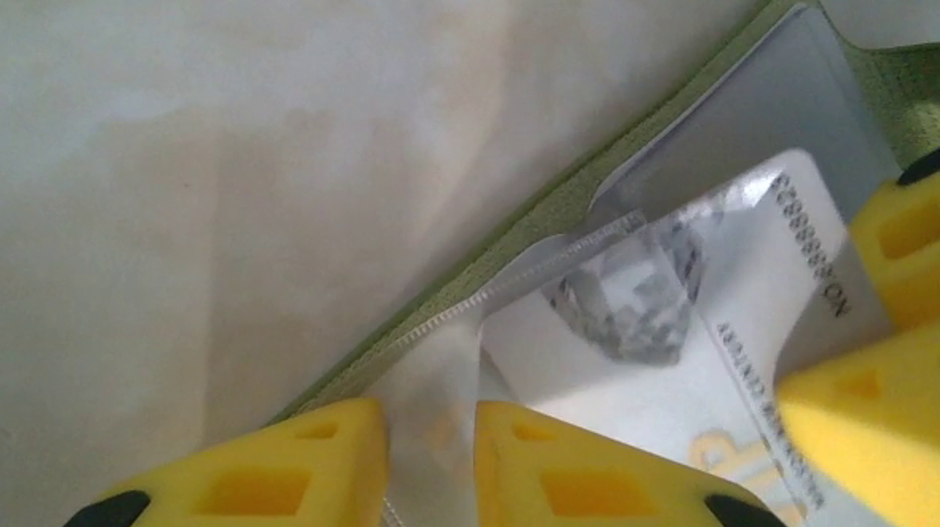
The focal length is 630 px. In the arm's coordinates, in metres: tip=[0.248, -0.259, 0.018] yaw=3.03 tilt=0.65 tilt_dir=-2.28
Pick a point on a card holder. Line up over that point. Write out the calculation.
Card holder: pixel (558, 210)
Where the gripper would land: (420, 428)
Error right in the image ≈ 0.025 m
Error up in the image ≈ 0.034 m
Image right, in the arm's axes = (cos(yaw), sin(yaw)) = (cos(3.03), sin(3.03)) = (-0.994, 0.111)
Image up, in the arm's axes = (-sin(yaw), cos(yaw)) = (-0.111, -0.994)
Move = error right × image right + error up × image up = 0.025 × (-0.994, 0.111) + 0.034 × (-0.111, -0.994) = (-0.029, -0.031) m
Goal = tip + move = (0.248, -0.259) + (-0.029, -0.031) = (0.219, -0.290) m
Length of the move = √((-0.029)² + (-0.031)²) = 0.042 m
Lined up before the move (within 0.02 m)? 0.042 ≥ 0.02, so no
